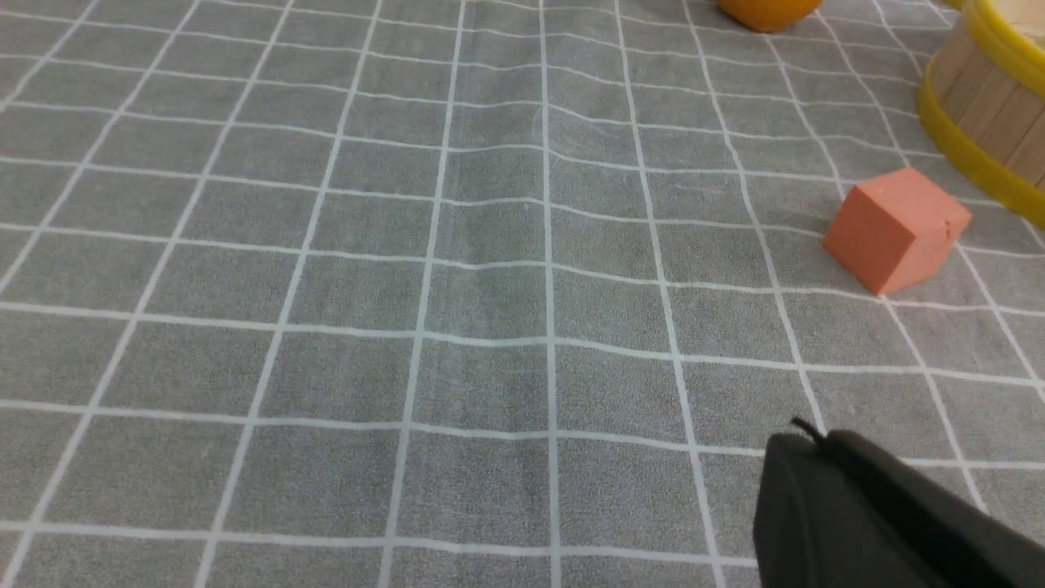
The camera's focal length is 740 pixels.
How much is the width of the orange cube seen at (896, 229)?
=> 52 millimetres
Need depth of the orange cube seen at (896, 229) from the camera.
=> 299 millimetres
